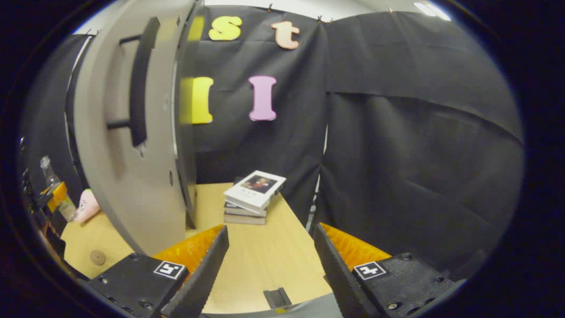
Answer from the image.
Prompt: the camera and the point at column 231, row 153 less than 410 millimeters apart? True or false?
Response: false

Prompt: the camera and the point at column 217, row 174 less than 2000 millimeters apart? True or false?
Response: true

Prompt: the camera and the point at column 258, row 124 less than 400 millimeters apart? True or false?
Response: false

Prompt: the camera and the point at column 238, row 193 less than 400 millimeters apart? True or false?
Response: false

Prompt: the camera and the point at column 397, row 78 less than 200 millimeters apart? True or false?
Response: false

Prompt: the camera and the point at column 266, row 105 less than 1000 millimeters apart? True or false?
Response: true

